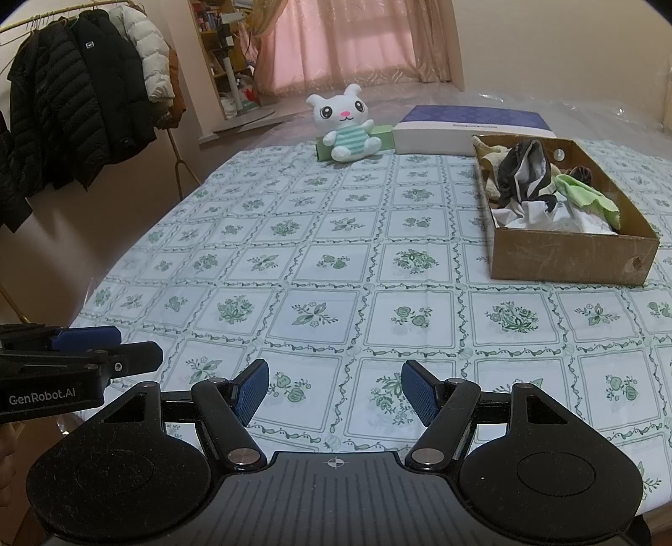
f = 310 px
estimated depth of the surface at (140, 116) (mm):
823
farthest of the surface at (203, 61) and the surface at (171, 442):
surface at (203, 61)
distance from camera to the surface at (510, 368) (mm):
230
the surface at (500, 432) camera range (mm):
178
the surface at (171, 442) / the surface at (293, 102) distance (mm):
2149
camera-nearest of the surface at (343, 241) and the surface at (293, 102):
surface at (343, 241)
